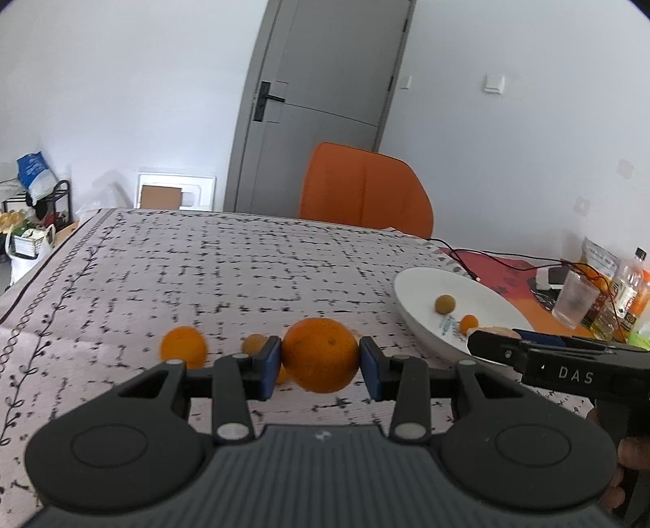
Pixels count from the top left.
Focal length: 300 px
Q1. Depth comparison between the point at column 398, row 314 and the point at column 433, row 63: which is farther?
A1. the point at column 433, row 63

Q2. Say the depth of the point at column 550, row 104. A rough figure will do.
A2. roughly 0.70 m

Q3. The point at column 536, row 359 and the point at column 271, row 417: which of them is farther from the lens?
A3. the point at column 271, row 417

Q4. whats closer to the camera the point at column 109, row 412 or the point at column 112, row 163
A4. the point at column 109, row 412

